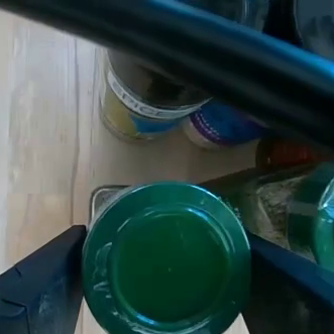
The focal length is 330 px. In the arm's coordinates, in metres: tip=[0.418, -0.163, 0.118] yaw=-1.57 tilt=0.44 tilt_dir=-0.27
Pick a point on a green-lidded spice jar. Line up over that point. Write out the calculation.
Green-lidded spice jar: at (167, 265)
Spot straight below the gripper: (155, 237)
Error right in the image ≈ -0.003 m
Error up in the image ≈ -0.004 m
Image right, in the arm's axes = (cos(yaw), sin(yaw)) = (cos(-1.57), sin(-1.57)) = (0.001, -1.000)
Image up, in the arm's axes = (-sin(yaw), cos(yaw)) = (1.000, 0.001)
Move = error right × image right + error up × image up = -0.003 × (0.001, -1.000) + (-0.004) × (1.000, 0.001) = (-0.004, 0.003) m
Goal = tip + move = (0.418, -0.163) + (-0.004, 0.003) = (0.414, -0.160) m
Distance to move = √((-0.004)² + 0.003²) = 0.005 m
Lined up before moving (within 0.02 m)? 0.005 < 0.02, so yes
